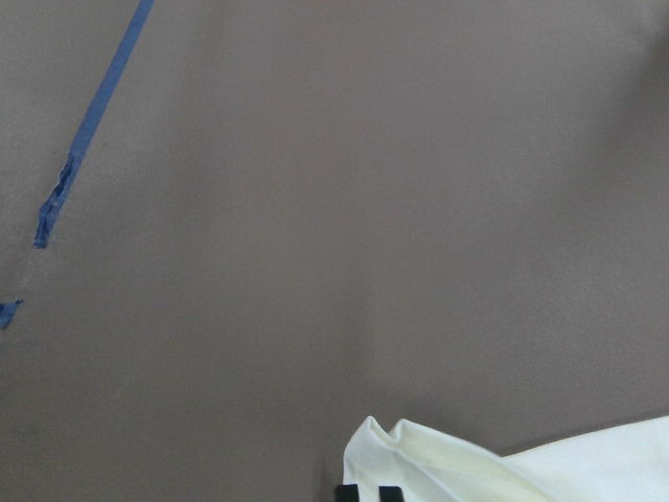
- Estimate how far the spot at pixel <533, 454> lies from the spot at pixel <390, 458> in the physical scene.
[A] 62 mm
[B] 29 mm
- A
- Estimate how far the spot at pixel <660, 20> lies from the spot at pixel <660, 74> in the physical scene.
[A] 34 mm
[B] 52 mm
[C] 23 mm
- B
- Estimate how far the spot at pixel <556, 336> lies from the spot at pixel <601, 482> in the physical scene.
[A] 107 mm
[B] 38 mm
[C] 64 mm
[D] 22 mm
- C
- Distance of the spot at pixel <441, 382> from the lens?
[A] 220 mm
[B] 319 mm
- A
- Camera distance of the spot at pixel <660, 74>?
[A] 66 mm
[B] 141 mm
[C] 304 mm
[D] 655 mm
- C
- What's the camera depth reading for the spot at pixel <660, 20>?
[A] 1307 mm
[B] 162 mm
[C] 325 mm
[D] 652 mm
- C
